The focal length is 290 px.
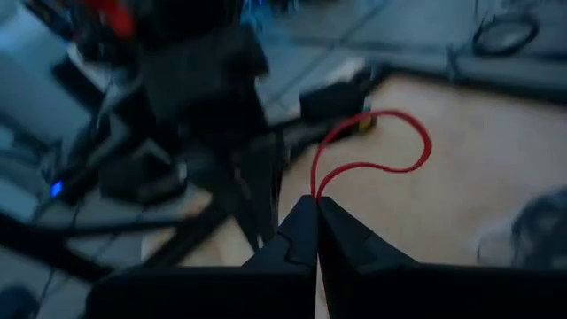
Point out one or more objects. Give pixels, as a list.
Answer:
- single red rubber band [376, 145]

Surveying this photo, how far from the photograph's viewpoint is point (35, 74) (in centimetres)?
411.8

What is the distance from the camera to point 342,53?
257.7cm

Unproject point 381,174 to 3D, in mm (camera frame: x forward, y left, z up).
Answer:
(466, -153, -22)

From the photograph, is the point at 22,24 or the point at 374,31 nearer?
the point at 374,31

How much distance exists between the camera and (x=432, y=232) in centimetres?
35.9

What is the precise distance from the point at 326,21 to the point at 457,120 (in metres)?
3.28

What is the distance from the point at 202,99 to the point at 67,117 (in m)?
5.46

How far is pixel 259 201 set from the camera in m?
0.19

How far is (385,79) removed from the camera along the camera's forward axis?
0.64 meters

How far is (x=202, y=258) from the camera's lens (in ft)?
1.87

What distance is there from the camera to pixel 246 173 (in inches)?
7.66

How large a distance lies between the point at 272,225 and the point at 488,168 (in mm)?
332

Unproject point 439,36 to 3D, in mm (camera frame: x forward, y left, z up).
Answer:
(1916, -1029, 830)

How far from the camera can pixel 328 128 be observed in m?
0.22

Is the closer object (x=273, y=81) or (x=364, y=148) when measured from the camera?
(x=364, y=148)

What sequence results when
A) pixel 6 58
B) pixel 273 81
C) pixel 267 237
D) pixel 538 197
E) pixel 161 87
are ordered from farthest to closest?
pixel 6 58 > pixel 273 81 > pixel 538 197 > pixel 267 237 > pixel 161 87

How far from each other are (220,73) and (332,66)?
250.8 cm
